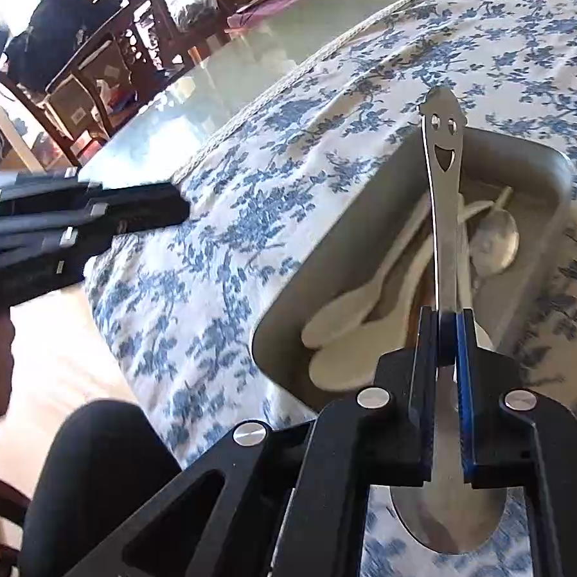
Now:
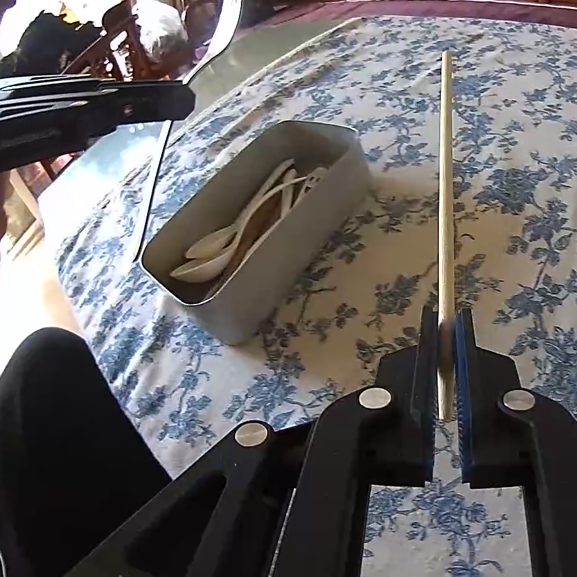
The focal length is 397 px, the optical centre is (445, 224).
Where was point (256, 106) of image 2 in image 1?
[344, 89]
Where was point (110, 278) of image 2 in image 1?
[174, 337]
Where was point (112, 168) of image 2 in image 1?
[147, 162]
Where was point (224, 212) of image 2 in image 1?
[357, 256]
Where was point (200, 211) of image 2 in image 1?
[328, 262]
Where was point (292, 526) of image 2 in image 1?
on the gripper
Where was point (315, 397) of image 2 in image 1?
hidden
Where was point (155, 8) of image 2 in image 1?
out of view
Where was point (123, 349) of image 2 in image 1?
hidden
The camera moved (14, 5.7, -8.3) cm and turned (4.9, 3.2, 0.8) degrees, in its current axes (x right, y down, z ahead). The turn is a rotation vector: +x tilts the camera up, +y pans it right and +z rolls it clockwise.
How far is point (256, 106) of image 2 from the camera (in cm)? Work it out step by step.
Same point in image 1: (344, 89)
Lens distortion: too large to triangulate
Estimated depth ≈ 53.0 cm
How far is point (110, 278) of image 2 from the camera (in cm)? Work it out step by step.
Same point in image 1: (174, 337)
Lens distortion: too large to triangulate
Estimated depth ≈ 32.1 cm
